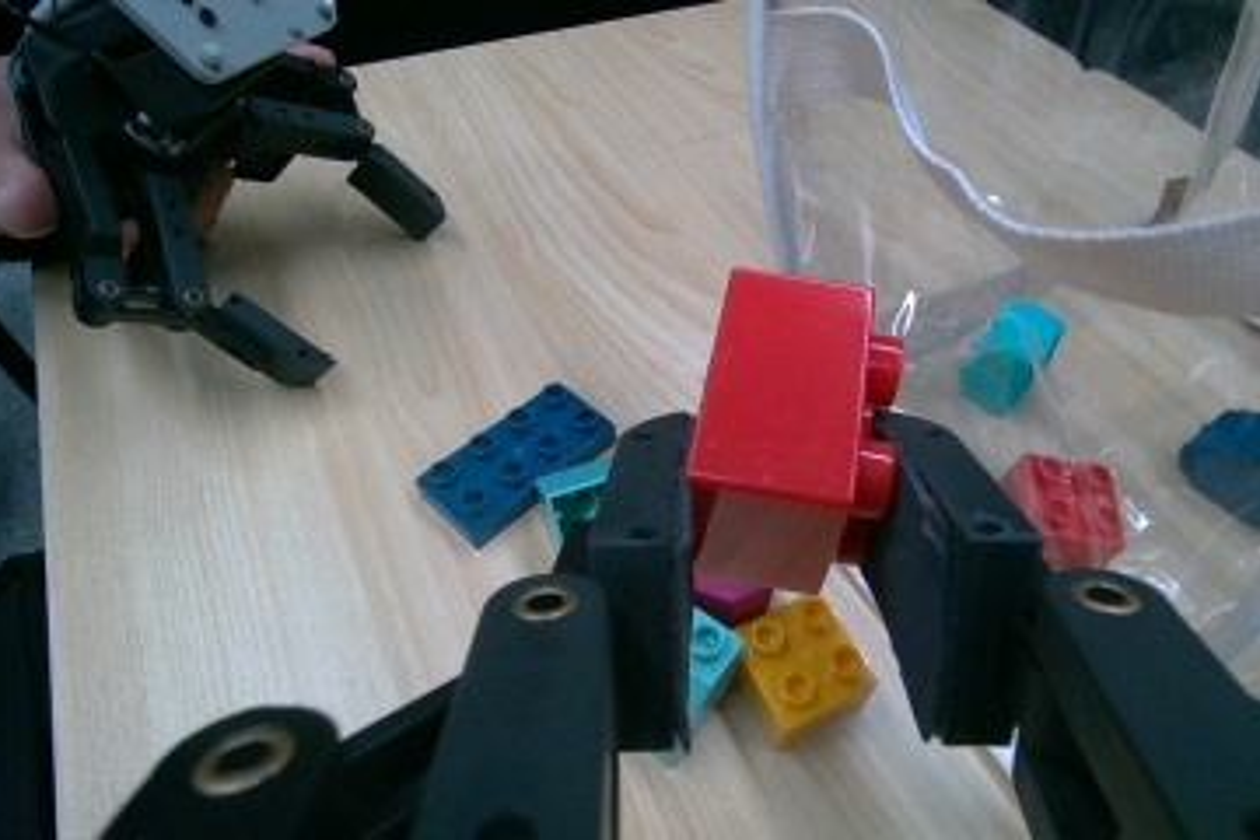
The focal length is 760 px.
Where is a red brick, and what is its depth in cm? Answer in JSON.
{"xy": [778, 386], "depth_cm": 9.6}
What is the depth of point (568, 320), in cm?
32.0
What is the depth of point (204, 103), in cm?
23.9
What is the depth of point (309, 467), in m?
0.265
